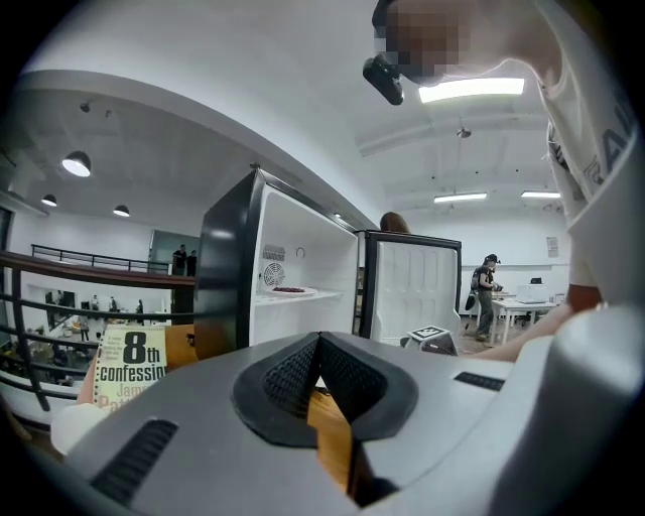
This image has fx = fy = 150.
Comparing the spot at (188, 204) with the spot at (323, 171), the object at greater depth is the spot at (188, 204).
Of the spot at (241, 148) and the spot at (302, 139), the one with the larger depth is the spot at (241, 148).
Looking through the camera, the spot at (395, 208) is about 446 cm away.
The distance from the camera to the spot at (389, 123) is 195 cm.
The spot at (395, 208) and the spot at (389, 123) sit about 289 cm from each other.
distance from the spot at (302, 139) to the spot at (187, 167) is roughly 277 cm
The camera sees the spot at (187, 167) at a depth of 231 cm.
